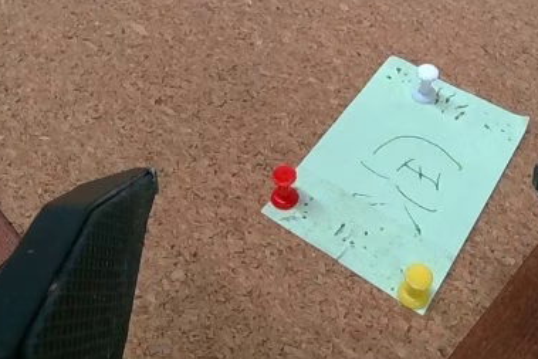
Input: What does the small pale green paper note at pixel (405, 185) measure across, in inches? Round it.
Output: 2 in
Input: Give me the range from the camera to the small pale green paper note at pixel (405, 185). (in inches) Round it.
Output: 6 in
